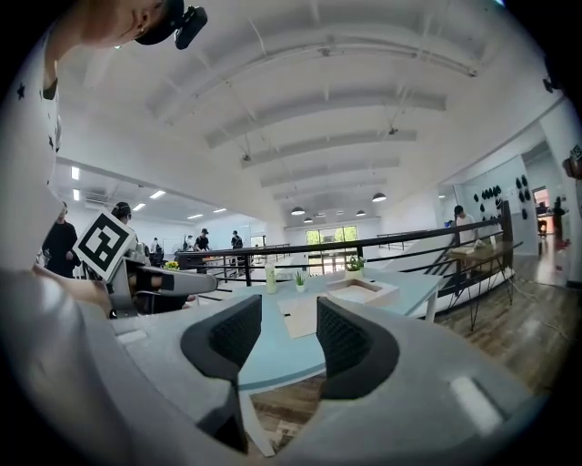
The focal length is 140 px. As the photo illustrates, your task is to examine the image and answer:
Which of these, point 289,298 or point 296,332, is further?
point 289,298

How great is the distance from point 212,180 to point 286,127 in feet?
7.814

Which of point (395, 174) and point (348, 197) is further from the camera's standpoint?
point (348, 197)

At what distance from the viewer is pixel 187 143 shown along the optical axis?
241.8 cm

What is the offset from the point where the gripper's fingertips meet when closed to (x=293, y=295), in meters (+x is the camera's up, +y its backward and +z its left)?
(-0.330, -0.664, -0.031)

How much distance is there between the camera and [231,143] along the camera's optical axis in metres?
3.150

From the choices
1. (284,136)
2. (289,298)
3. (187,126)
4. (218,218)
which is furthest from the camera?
(218,218)

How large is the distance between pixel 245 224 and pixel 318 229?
12.119ft

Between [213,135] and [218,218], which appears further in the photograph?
[218,218]

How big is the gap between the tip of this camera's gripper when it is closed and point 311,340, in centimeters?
39.5

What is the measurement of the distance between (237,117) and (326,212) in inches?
228.24

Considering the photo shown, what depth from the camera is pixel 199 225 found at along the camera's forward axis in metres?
6.239

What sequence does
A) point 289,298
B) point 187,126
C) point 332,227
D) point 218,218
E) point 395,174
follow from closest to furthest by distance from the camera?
point 289,298, point 187,126, point 395,174, point 218,218, point 332,227

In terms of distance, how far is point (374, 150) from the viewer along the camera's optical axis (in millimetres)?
3796

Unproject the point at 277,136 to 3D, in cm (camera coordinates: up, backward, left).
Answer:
(249.2, -319.7, 29.9)

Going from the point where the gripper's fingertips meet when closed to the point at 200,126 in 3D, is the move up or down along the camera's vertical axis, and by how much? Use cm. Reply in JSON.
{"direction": "up", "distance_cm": 235.4}

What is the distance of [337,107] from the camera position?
2083mm

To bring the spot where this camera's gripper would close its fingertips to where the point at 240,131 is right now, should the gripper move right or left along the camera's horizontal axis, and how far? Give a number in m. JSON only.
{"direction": "left", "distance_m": 1.074}

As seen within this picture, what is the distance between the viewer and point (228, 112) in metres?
2.143

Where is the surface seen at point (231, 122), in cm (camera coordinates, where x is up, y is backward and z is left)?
(236.7, -241.7, 126.1)

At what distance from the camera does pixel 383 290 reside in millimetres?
520

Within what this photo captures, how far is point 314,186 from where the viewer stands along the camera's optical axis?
20.340 ft

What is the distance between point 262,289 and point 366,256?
8.250 meters

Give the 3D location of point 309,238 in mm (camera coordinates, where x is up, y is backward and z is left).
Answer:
(-431, -7183, -1077)

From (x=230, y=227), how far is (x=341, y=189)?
548.8cm

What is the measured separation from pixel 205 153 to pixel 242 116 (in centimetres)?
137.9

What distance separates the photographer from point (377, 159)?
4.315m
